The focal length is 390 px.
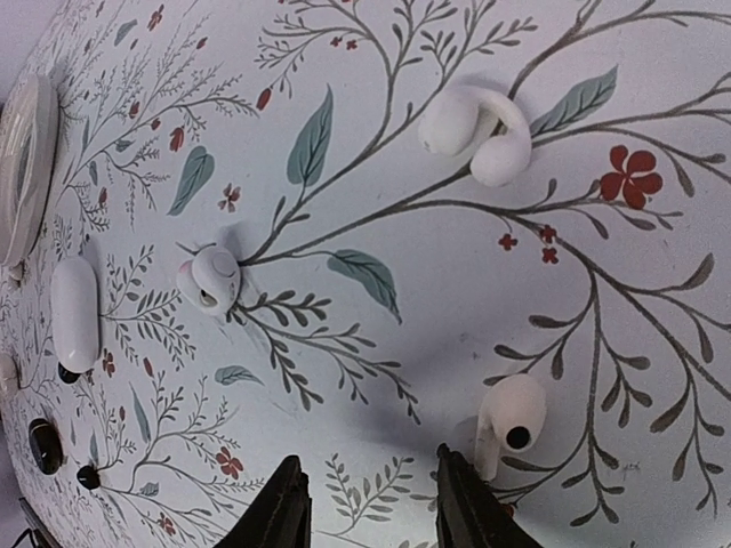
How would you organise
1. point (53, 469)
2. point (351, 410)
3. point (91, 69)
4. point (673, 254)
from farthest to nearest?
point (53, 469)
point (91, 69)
point (351, 410)
point (673, 254)

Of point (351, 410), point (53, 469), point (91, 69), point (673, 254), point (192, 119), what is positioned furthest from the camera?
point (53, 469)

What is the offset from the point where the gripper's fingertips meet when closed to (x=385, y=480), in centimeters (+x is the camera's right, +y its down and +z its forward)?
(0.4, 0.9, 1.1)

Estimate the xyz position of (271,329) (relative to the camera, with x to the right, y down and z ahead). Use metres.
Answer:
(-0.031, 0.019, 0.123)

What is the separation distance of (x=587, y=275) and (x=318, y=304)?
74 mm

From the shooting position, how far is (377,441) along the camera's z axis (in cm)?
10.5

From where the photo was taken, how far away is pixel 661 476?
6.9 cm

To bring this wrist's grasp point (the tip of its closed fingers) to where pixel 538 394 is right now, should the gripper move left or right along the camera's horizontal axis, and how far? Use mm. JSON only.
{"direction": "right", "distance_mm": 39}

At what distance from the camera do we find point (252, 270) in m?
0.126

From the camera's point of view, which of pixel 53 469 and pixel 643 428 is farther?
pixel 53 469

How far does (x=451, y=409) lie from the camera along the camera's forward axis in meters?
0.095

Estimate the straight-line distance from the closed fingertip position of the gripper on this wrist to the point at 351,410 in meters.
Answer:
0.021

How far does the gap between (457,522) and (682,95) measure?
116 millimetres

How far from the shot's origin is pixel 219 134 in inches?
5.37

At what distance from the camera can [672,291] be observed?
0.071 m

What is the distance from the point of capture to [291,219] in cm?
11.9

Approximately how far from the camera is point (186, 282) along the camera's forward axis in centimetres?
12.8

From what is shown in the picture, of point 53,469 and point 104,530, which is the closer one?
point 104,530

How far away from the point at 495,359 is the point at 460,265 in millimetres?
25

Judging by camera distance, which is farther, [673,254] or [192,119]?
[192,119]

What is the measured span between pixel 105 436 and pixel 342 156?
8.77 inches

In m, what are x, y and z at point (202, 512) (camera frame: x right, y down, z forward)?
(-0.076, 0.111, 0.146)

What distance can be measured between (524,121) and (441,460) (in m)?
0.087

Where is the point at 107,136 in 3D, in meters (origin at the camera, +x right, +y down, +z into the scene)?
(-0.154, -0.080, 0.187)

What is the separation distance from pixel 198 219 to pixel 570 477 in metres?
0.150

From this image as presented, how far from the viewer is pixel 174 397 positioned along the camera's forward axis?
0.150 m

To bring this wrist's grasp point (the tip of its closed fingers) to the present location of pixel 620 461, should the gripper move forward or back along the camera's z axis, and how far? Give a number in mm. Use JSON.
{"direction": "back", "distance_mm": 19}
